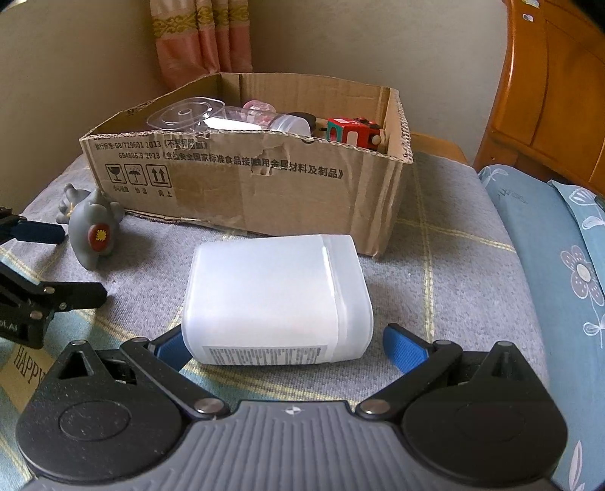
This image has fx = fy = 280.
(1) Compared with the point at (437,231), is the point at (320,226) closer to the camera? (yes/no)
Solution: Yes
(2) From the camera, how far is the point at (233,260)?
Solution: 13.0 cm from the camera.
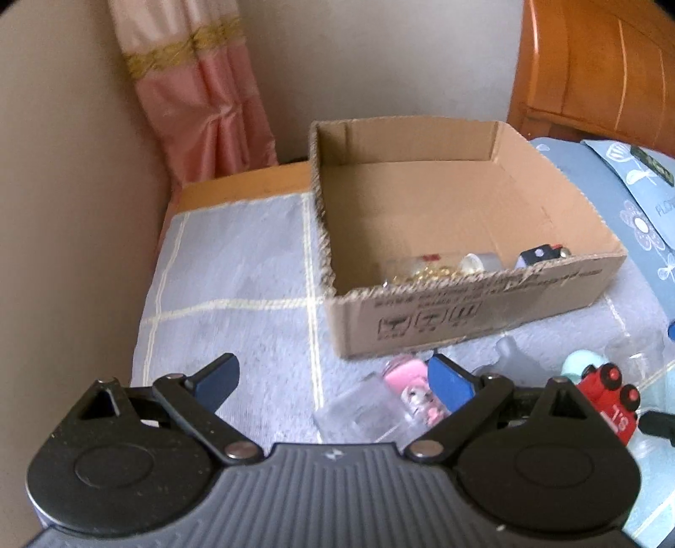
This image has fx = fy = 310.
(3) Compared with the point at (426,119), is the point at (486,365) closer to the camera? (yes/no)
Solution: Yes
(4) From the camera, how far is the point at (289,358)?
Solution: 23.1 cm from the camera.
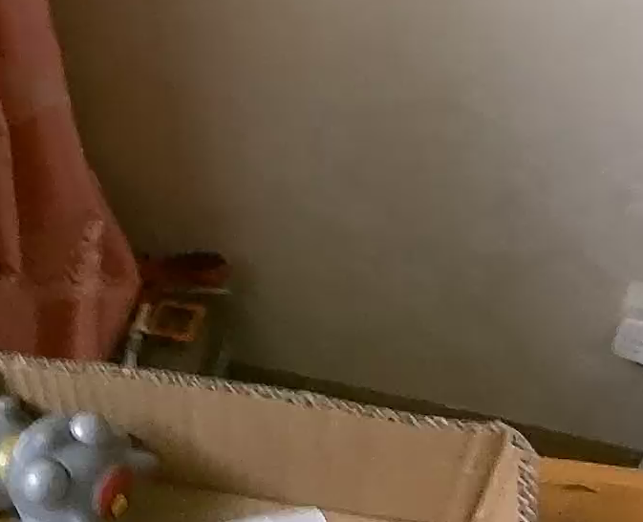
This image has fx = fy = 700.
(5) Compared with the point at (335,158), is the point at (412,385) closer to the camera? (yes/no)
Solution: No
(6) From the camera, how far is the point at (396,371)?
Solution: 98.3 cm from the camera.
